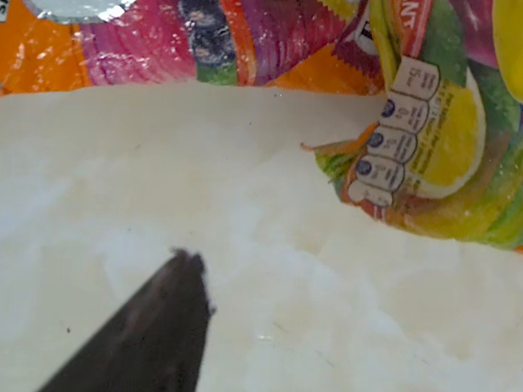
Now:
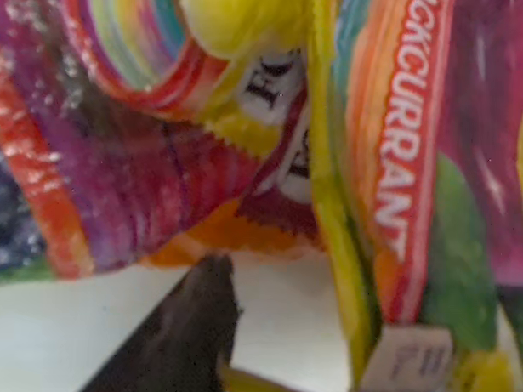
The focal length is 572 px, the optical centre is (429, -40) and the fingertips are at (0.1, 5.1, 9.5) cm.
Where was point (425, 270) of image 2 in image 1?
[424, 35]
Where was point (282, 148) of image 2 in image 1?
[358, 17]
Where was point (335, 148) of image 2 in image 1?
out of view
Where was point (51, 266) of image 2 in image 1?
[236, 69]
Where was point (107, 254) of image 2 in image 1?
[264, 67]
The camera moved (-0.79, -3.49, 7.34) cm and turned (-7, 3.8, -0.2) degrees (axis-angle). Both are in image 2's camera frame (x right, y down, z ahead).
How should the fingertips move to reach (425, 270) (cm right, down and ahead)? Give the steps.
Match in image 1: (424, 35)
Lens distortion: small
Corrected for the turn = (424, 35) rotated by (7, -3.8, 0.2) degrees = (386, -35)
Disparity in y = -35 - 270 = -305 px
Pixels from centre = -35 - (-40) = 5 px
Depth = (focal length * move down - pixels from centre * move ahead) / disparity = (572 * (-3.49) - 5 * 7.34) / (-305) = (-1996.28 - 36.7) / (-305) = -2032.98 / (-305) = 6.7 cm
Right of the camera ~ 0.0 cm
Down from the camera ~ 3.4 cm
From the fingertips = (right, down, depth) - fingertips = (0.0, 3.4, 6.7) - (0.1, 5.1, 9.5) = (-0.1, -1.7, -2.8) cm
Between the fingers? no
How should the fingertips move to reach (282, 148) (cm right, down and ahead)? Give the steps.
Match in image 1: (358, 17)
Lens distortion: small
Corrected for the turn = (358, 17) rotated by (7, -3.8, 0.2) degrees = (319, -53)
Disparity in y = -53 - 148 = -201 px
Pixels from centre = -53 - (-40) = -13 px
Depth = (focal length * move down - pixels from centre * move ahead) / disparity = (572 * (-3.49) - (-13) * 7.34) / (-201) = (-1996.28 - (-95.42)) / (-201) = -1900.86 / (-201) = 9.5 cm
Right of the camera ~ -2.4 cm
Down from the camera ~ 2.9 cm
From the fingertips = (right, down, depth) - fingertips = (-2.4, 2.9, 9.5) - (0.1, 5.1, 9.5) = (-2.5, -2.2, 0.0) cm
Between the fingers? no
